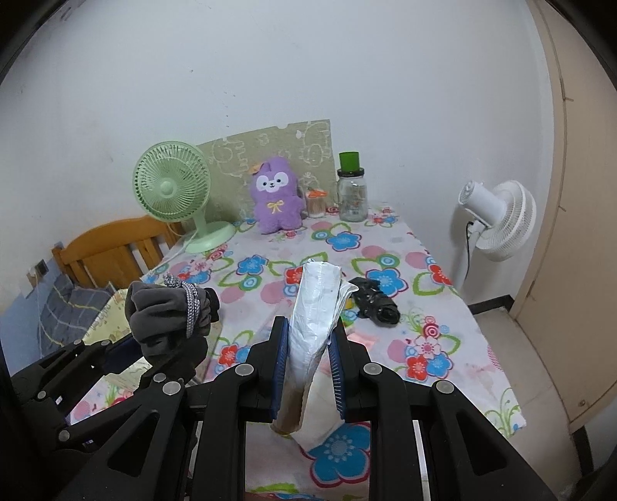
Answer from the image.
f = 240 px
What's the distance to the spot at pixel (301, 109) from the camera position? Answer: 58.6 cm
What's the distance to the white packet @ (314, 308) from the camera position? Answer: 10.7 cm
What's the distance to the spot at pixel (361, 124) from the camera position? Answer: 61.1 cm
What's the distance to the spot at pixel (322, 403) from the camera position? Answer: 23.0 cm
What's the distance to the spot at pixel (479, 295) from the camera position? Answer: 101.8 cm
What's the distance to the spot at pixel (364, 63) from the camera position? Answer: 49.6 cm
